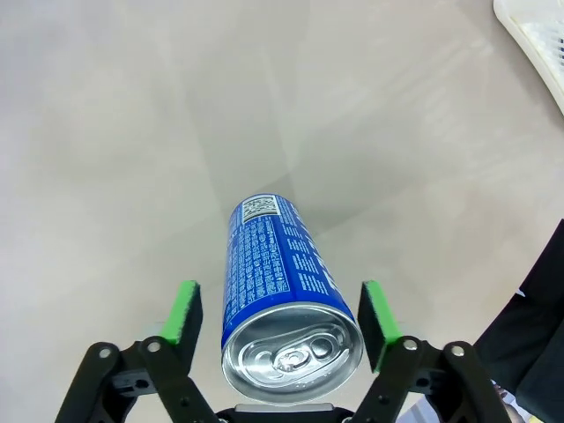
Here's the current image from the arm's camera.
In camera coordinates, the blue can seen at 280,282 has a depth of 11.4 cm.
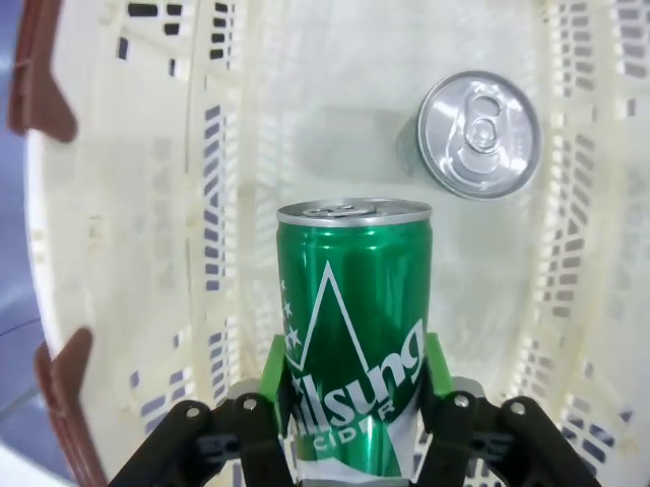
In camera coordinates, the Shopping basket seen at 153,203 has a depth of 15.7 cm.
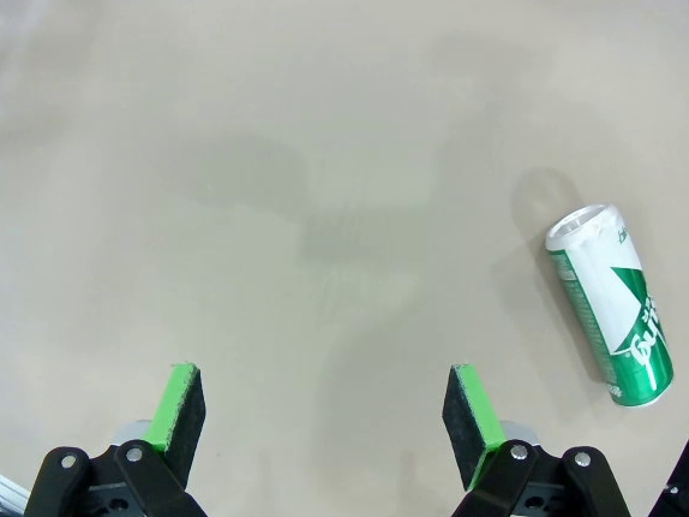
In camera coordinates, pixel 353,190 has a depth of 26.1 cm.
